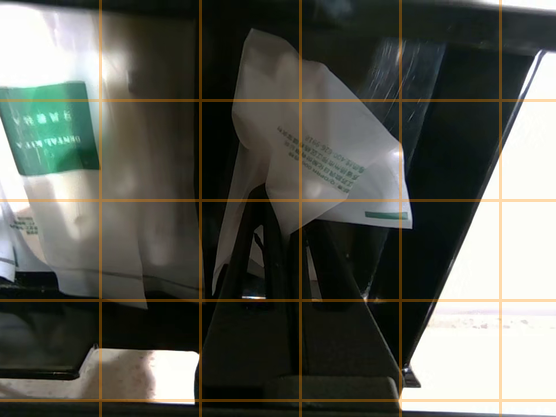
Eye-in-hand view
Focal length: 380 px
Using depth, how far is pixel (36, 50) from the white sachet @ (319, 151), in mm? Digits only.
84
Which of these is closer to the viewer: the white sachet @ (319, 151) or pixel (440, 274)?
white sachet @ (319, 151)
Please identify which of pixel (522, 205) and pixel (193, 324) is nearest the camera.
pixel (193, 324)
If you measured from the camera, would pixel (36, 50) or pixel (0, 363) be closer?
pixel (36, 50)
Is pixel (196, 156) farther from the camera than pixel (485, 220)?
Nope.
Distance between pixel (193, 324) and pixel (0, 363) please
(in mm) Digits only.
70
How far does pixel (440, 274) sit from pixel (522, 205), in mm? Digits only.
86
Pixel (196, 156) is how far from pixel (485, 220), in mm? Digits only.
144
